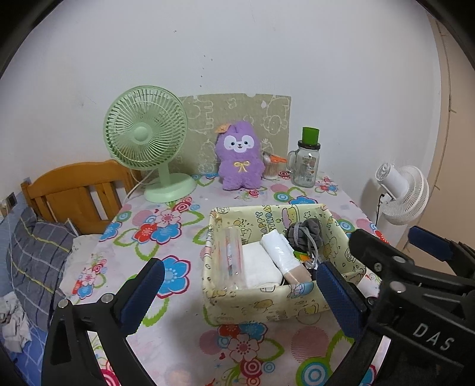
<question>If a scanner swept across the photo starting from its right edge, which would it reach first, the purple plush toy or the green desk fan?
(a) the purple plush toy
(b) the green desk fan</question>
<answer>a</answer>
<question>If the robot turned its wrist camera as little as possible so that the green desk fan ended up dead centre, would it turn right or left?
(a) right
(b) left</question>
<answer>b</answer>
<question>Making a collage where they overlap and the real depth order is kept, which of the purple plush toy or the green desk fan goes behind?
(a) the purple plush toy
(b) the green desk fan</question>
<answer>a</answer>
<question>To drag the green lid away from the centre of the photo, which way should it be pulled, right or left?
(a) right
(b) left</question>
<answer>a</answer>
<question>Could the gripper sweep through the whole left half of the photo and hit the green lid?
(a) yes
(b) no</question>
<answer>b</answer>
